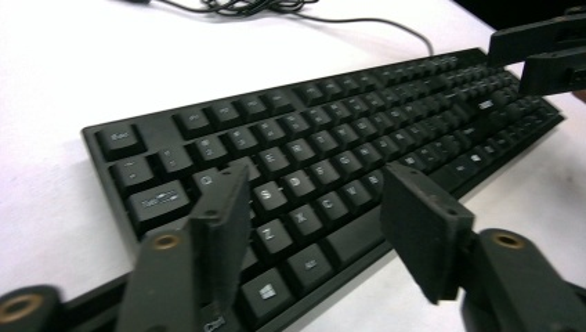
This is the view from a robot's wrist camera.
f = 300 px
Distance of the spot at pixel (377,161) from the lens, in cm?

The camera is 19.1 cm from the spot at pixel (377,161).

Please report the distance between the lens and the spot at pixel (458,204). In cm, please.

Depth: 7.5 cm.

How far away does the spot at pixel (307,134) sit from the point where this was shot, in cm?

Somewhere near 19.0 cm.

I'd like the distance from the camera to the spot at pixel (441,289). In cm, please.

About 7.4 cm from the camera.

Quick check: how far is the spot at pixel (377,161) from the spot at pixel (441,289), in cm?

About 12.3 cm apart.

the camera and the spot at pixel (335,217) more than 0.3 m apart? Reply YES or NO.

NO

